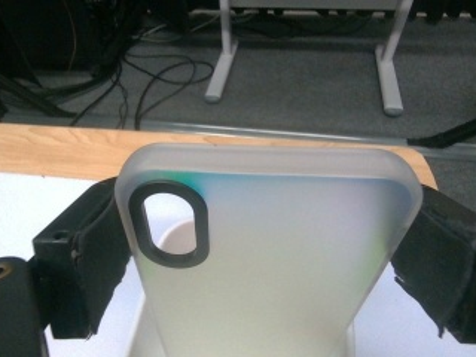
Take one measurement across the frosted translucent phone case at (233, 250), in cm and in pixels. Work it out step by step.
Physical size ≈ 6.4 cm
Edges: (133, 250), (393, 250)
Size in the image = 393 - 133 = 260 px
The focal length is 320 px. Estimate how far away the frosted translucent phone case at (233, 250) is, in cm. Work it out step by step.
Depth = focal length * physical size / size in the image = 320 * 6.4 / 260 = 7.9 cm
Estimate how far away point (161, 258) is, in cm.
8.3
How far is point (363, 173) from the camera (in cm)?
6.6
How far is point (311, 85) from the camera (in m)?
1.472
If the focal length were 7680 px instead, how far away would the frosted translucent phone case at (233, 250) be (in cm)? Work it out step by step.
Depth = focal length * physical size / size in the image = 7680 * 6.4 / 260 = 189.0 cm
